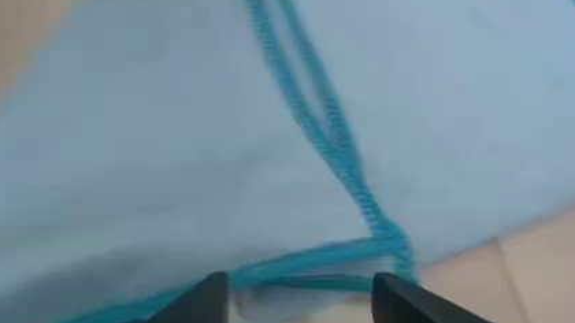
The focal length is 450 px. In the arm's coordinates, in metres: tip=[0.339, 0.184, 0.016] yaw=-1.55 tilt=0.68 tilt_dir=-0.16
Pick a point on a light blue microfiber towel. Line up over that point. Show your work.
Light blue microfiber towel: pixel (264, 112)
Going straight down, the gripper lands at: (277, 301)
Error right in the image ≈ -0.004 m
Error up in the image ≈ 0.067 m
Image right, in the arm's axes = (cos(yaw), sin(yaw)) = (cos(-1.55), sin(-1.55)) = (0.021, -1.000)
Image up, in the arm's axes = (-sin(yaw), cos(yaw)) = (1.000, 0.021)
Move = error right · image right + error up · image up = -0.004 · (0.021, -1.000) + 0.067 · (1.000, 0.021) = (0.067, 0.005) m
Goal = tip + move = (0.339, 0.184) + (0.067, 0.005) = (0.406, 0.189) m
Distance to move = √(0.067² + 0.005²) = 0.067 m
Lined up before moving (within 0.02 m)? 0.067 ≥ 0.02, so no
